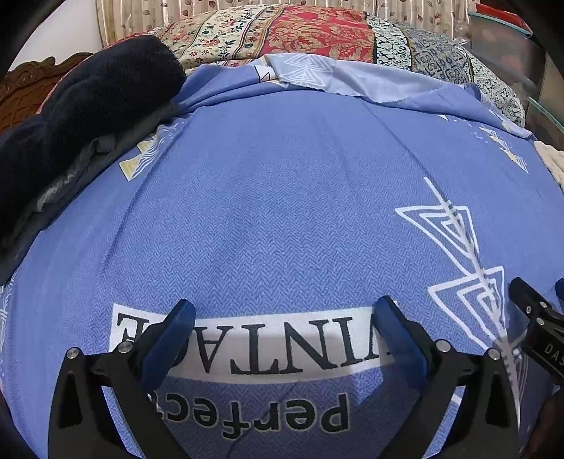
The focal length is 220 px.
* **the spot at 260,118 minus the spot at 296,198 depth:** 8.8 cm.
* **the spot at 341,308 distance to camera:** 10.2 cm.
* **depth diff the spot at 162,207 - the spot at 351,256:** 2.6 cm.
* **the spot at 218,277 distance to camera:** 11.4 cm.
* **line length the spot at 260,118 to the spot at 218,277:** 21.0 cm.
